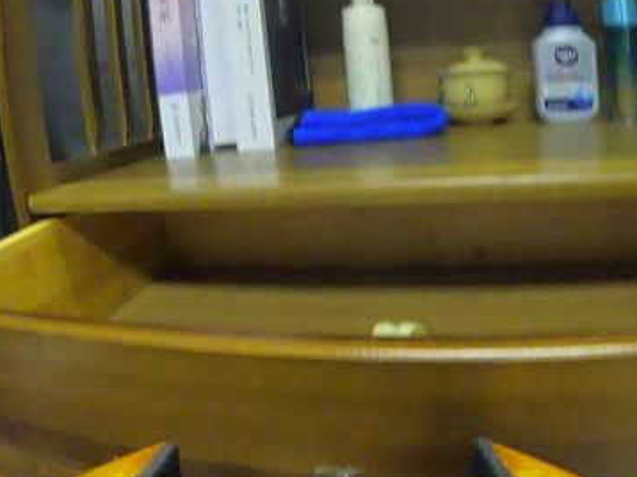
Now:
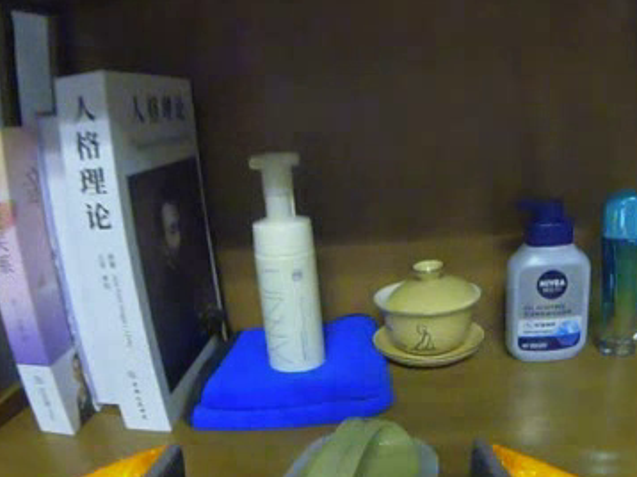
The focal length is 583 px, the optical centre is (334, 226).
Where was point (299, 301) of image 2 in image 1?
[375, 61]
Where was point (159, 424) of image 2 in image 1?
[266, 144]
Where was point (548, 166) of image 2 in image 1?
out of view
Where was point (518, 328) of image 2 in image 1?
[544, 92]
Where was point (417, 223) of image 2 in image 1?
[463, 31]
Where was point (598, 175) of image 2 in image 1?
[602, 1]
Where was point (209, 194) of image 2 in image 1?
[305, 14]
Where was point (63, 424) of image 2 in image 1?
[187, 149]
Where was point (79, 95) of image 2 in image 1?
out of view
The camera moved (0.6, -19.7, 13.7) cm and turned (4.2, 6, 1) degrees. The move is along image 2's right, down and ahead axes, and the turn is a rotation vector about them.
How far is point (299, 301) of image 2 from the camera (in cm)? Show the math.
In image 1: (375, 61)
Lens distortion: too large to triangulate
Depth ≈ 40.5 cm
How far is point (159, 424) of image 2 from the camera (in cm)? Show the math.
In image 1: (266, 144)
Lens distortion: too large to triangulate
Depth ≈ 35.6 cm
